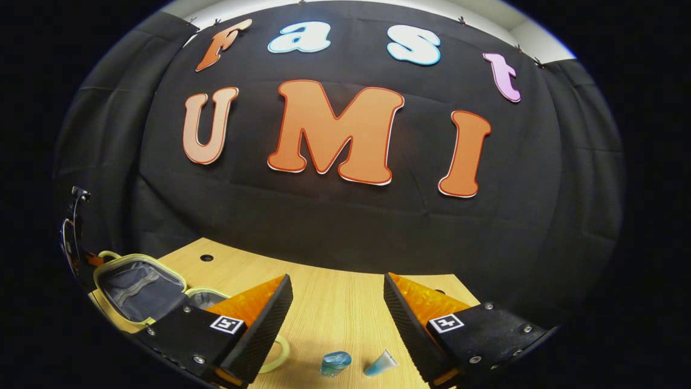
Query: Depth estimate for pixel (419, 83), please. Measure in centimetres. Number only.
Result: 47.4
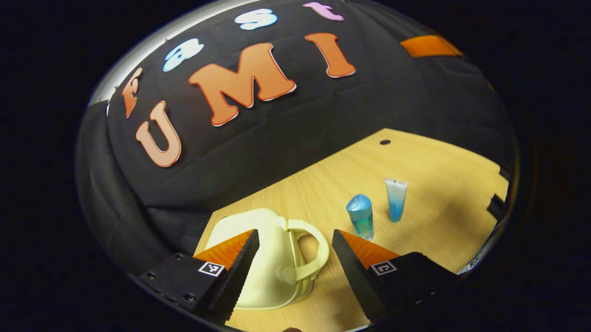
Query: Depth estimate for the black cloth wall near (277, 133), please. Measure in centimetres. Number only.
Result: 58.3
